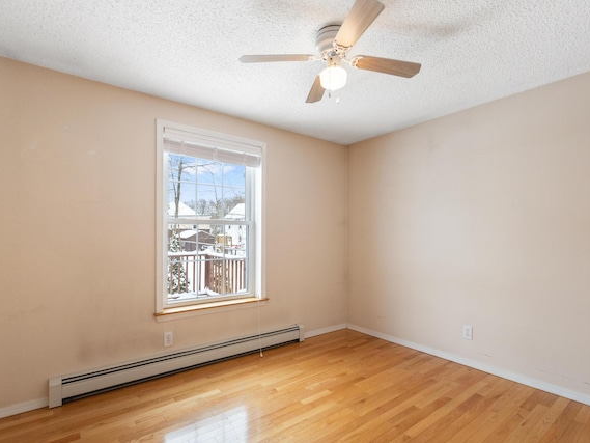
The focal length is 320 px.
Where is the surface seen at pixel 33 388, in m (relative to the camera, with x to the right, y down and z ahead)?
(-1.89, 1.20, 2.27)

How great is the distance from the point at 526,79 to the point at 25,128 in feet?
12.7

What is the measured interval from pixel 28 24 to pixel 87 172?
40.1 inches

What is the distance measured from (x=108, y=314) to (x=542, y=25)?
3.65 m

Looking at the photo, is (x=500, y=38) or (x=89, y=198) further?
(x=89, y=198)

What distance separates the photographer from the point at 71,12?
1791 millimetres

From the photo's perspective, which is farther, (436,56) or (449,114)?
(449,114)

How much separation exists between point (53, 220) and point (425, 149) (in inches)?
140

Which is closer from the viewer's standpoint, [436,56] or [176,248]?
[436,56]

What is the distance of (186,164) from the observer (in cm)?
314

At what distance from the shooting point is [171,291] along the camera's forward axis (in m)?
3.07

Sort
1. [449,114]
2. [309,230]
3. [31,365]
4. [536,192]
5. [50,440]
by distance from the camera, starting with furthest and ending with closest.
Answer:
[309,230] → [449,114] → [536,192] → [31,365] → [50,440]

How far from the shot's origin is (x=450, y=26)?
1899 mm

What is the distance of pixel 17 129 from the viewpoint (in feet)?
7.40

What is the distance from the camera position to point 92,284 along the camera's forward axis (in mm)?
2522

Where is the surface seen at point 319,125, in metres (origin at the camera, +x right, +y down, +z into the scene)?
(0.28, -1.11, 3.62)

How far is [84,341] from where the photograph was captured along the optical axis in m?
2.48

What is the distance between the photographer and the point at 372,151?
409 cm

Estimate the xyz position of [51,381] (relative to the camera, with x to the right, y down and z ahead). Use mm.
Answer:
(-1771, 1160, 2285)

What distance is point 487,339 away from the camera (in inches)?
116

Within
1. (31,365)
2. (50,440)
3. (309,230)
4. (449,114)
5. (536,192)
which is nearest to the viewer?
(50,440)

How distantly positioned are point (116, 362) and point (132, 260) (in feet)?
2.76

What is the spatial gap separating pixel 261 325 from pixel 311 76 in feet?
8.43
